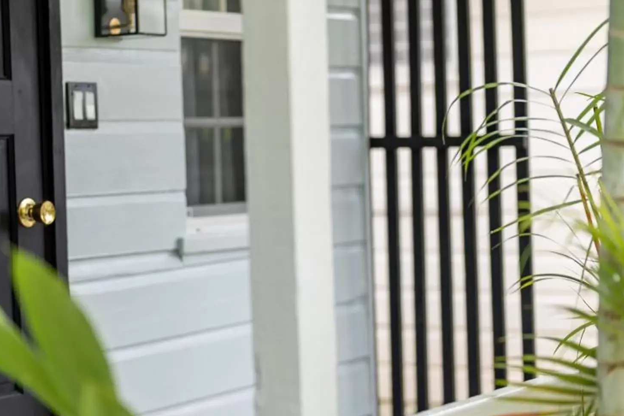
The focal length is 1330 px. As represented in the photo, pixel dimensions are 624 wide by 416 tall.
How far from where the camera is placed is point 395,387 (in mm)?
4934

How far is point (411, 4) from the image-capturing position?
4805mm

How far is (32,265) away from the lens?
3.49 ft

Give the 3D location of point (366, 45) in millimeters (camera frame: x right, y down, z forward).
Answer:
(205, -611, 5014)

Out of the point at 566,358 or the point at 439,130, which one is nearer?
the point at 439,130

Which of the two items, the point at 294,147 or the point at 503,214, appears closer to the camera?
the point at 294,147

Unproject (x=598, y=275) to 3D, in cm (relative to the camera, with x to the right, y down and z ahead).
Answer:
(33, 8, 154)

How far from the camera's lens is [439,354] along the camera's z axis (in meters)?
7.00

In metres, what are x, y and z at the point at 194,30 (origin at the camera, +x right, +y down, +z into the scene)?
(-0.39, -0.58, 4.34)

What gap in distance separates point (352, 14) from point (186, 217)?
119 centimetres

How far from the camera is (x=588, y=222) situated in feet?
5.83

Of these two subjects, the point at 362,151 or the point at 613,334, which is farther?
the point at 362,151

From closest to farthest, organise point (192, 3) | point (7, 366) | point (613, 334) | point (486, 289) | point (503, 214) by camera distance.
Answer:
1. point (7, 366)
2. point (613, 334)
3. point (192, 3)
4. point (503, 214)
5. point (486, 289)

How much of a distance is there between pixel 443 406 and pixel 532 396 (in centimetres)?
13

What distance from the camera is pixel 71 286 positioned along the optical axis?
3.76 metres

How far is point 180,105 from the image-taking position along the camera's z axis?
4.15m

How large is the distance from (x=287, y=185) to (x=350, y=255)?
11.0 ft

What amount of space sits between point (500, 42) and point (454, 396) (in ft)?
8.99

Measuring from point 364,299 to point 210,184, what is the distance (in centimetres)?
91

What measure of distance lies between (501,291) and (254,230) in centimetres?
285

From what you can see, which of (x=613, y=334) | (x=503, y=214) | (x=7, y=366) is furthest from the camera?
(x=503, y=214)

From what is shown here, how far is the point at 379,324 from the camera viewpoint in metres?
7.31

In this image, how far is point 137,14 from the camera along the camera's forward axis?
3852 mm
